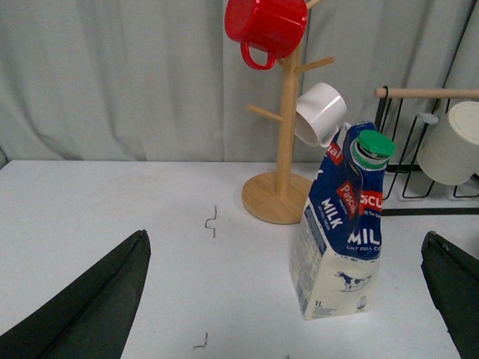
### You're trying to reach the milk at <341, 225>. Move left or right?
right

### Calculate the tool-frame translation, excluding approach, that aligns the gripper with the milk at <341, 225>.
3.0 inches to the right, 5.3 inches down

